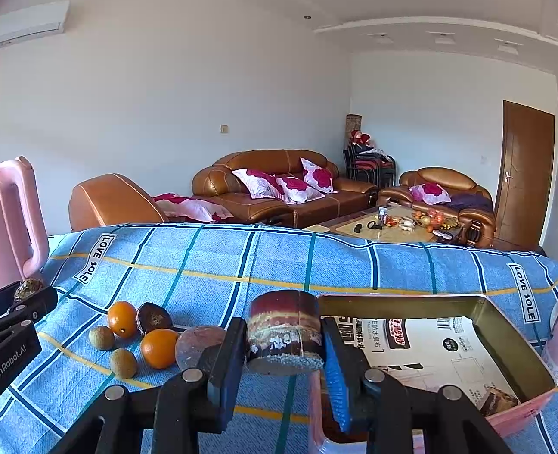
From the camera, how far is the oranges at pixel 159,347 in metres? From where the picture was taken, the oranges at pixel 159,347 is about 0.19 meters away.
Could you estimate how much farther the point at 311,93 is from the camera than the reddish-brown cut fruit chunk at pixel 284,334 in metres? The additional distance from the camera to the point at 311,93, beyond the reddish-brown cut fruit chunk at pixel 284,334, is 3.33 meters.
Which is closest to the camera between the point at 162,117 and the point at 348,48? Weighing the point at 162,117 against the point at 348,48 for camera distance, the nearer is the point at 162,117.
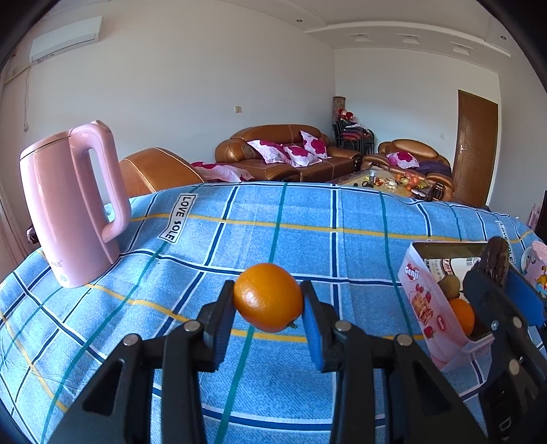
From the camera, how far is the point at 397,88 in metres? From where the picture was taken, the point at 397,88 is about 2.65 meters away.
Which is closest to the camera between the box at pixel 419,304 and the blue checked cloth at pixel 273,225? Weighing the box at pixel 419,304 against the blue checked cloth at pixel 273,225 for camera distance, the nearer is the box.
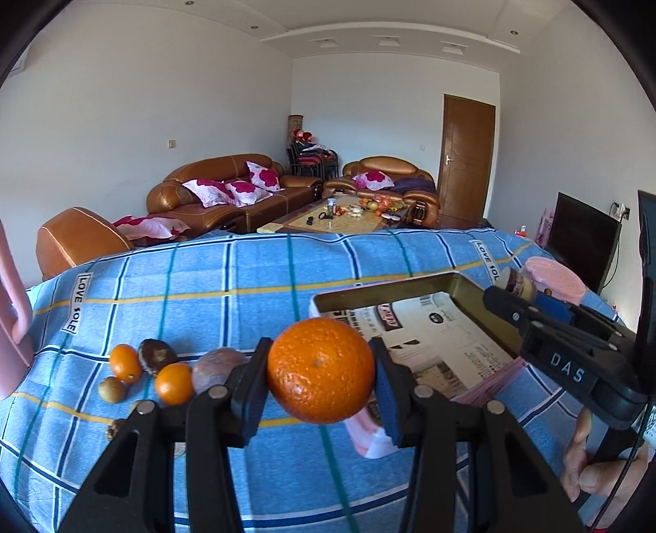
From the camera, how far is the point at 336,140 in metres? From where the picture was taken, the point at 336,140 is about 3.75 meters away.
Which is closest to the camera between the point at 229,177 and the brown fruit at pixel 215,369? Weighing the point at 229,177 against the brown fruit at pixel 215,369 for camera distance, the nearer is the brown fruit at pixel 215,369.
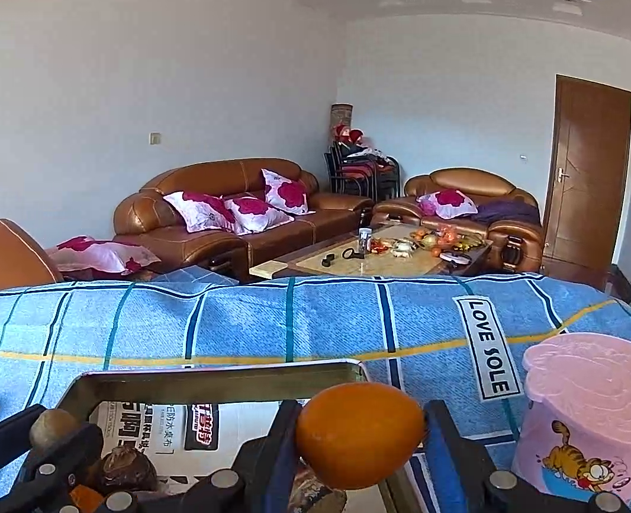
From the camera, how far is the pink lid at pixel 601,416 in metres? From where the picture was taken, the pink lid at pixel 601,416 is about 0.11 meters away.
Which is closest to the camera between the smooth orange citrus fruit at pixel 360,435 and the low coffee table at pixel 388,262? Weighing the smooth orange citrus fruit at pixel 360,435 against the low coffee table at pixel 388,262 for camera distance, the nearer is the smooth orange citrus fruit.
